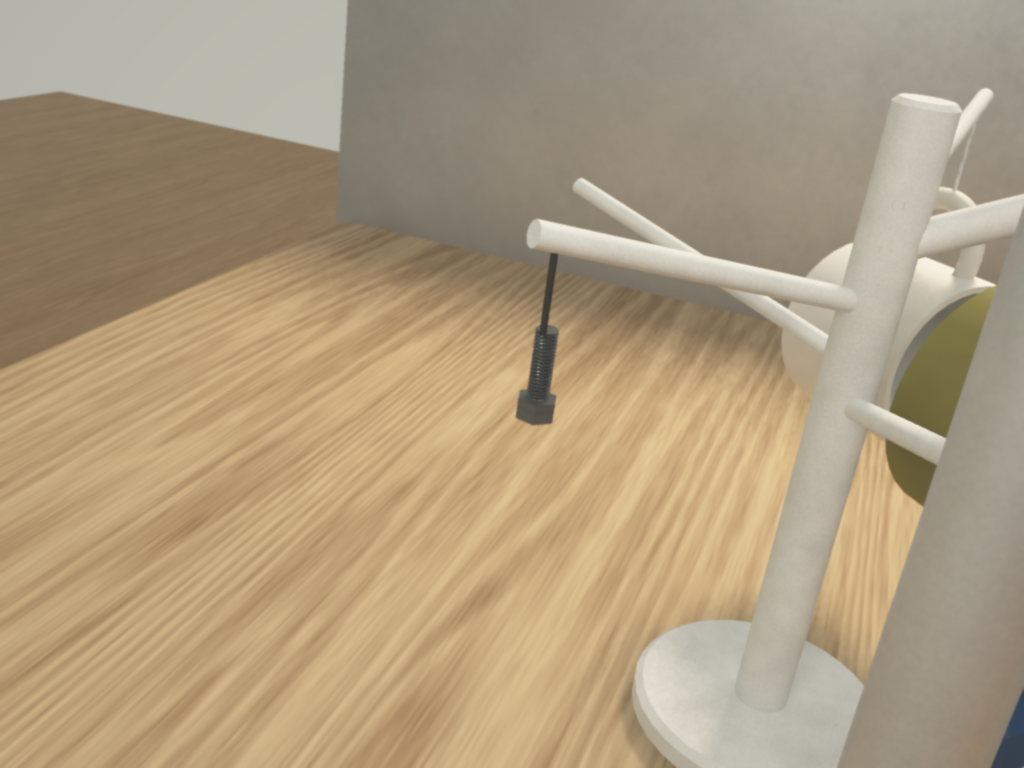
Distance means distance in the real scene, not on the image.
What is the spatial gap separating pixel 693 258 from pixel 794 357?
219mm

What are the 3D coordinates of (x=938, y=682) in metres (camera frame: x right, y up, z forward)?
(0.057, -0.040, 0.139)

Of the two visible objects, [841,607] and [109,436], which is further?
[109,436]

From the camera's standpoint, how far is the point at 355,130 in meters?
1.048

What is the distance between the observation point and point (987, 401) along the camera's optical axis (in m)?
0.127

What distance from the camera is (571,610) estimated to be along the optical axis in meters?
0.528

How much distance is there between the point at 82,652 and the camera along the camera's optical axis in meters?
0.457

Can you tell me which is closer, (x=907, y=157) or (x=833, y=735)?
(x=907, y=157)

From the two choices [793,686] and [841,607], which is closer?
[793,686]

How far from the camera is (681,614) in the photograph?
0.537 m

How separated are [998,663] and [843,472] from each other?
10.97 inches

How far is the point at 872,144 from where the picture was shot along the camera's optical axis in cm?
88.1

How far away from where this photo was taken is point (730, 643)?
497 mm

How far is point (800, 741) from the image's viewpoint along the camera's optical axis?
44.2 centimetres

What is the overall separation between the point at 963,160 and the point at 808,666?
24.6 cm

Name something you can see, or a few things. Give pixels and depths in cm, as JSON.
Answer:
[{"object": "bolt", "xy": [539, 383], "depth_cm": 34.6}]

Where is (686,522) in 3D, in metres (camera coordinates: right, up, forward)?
(0.103, -0.082, 0.620)

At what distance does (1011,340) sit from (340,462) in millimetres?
538
